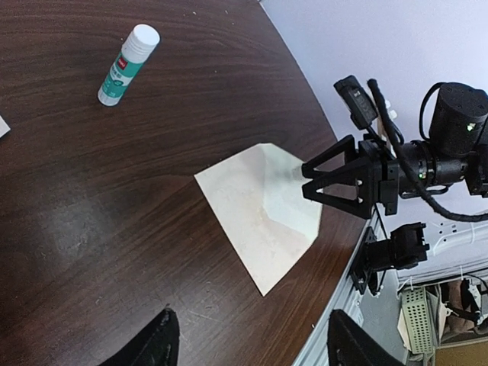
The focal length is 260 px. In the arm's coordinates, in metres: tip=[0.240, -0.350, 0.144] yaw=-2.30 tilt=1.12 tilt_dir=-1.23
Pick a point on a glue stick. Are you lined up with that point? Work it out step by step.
Glue stick: at (142, 40)
Going straight down, the gripper lands at: (135, 310)
Error right in the picture ≈ -0.072 m (as if seen from straight overhead; perspective puts the point's pixel right of the landing spot)
Error up in the picture ≈ 0.176 m
Picture right, in the arm's axes = (cos(yaw), sin(yaw)) = (cos(-2.30), sin(-2.30)) = (-0.666, -0.746)
Picture up, in the arm's axes = (-sin(yaw), cos(yaw)) = (0.746, -0.666)
Move = error right × picture right + error up × picture up = -0.072 × (-0.666, -0.746) + 0.176 × (0.746, -0.666) = (0.179, -0.064) m
New position = tip + move = (0.240, -0.350) + (0.179, -0.064) = (0.419, -0.414) m
Distance to move = √(0.179² + (-0.064)²) = 0.190 m
Lined up (within 0.02 m)? 0.190 ≥ 0.02, so no
